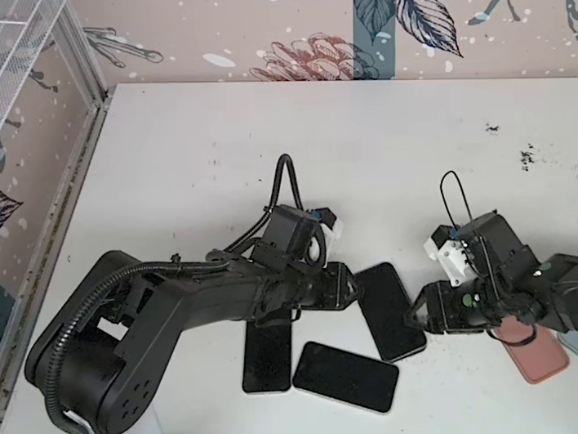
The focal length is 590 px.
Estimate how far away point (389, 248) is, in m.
0.986
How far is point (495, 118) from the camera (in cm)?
118.3
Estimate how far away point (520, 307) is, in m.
0.668
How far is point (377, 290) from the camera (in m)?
0.938
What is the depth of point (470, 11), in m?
1.153
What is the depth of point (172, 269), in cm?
56.2
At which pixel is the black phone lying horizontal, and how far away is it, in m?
(363, 382), 0.848 m
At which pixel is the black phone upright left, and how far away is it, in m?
(268, 346), 0.880 m
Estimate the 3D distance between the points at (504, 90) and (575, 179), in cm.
23.8
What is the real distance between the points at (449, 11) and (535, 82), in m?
0.252
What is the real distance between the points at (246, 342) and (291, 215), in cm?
25.2
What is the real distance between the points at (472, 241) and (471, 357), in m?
0.252
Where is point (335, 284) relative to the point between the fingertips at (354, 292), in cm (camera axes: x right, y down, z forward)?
-2.7, -3.7, -10.0
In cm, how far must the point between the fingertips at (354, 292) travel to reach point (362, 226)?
11.8
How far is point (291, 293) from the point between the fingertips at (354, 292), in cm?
16.5
